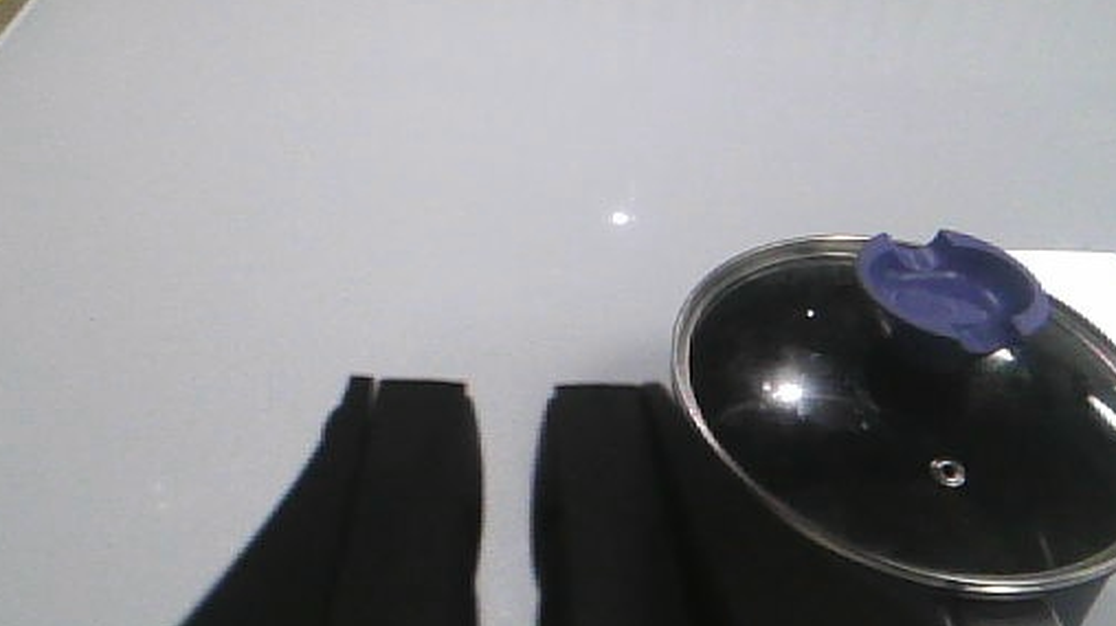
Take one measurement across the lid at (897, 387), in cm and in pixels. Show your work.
Actual span ≈ 17.0 cm
Edge pixels: (744, 257), (1112, 569)
Apparent span = √((1112 − 744)² + (569 − 257)²) = 482 px
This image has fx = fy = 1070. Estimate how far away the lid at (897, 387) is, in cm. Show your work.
Depth = focal length × actual span / apparent span = 1070 × 17.0 / 482 = 37.7 cm
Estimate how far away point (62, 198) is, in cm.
61.2
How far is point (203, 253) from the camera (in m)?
0.576
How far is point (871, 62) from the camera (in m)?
0.769
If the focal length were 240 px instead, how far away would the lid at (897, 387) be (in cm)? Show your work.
Depth = focal length × actual span / apparent span = 240 × 17.0 / 482 = 8.5 cm
